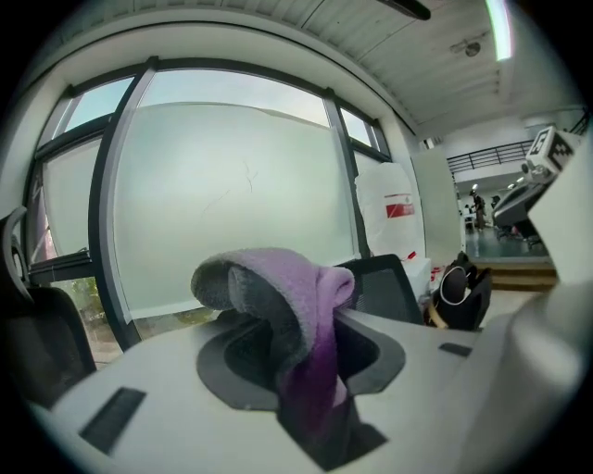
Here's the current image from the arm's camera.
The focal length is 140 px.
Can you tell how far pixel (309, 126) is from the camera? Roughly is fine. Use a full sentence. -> The depth of pixel (309, 126) is 41 inches.
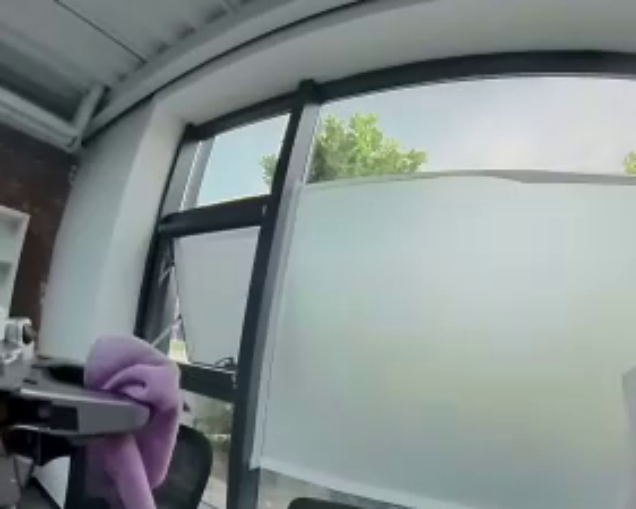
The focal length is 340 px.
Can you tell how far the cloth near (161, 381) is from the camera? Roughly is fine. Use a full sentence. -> The depth of the cloth near (161, 381) is 10 inches.
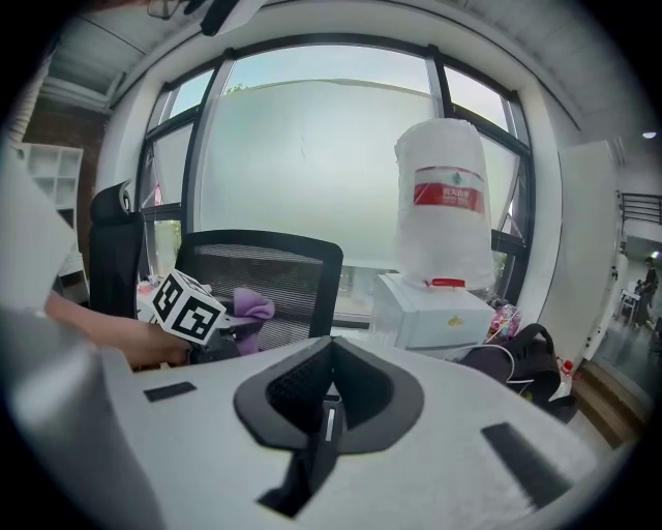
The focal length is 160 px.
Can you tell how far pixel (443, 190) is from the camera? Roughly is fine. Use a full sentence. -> The depth of pixel (443, 190) is 13 inches.
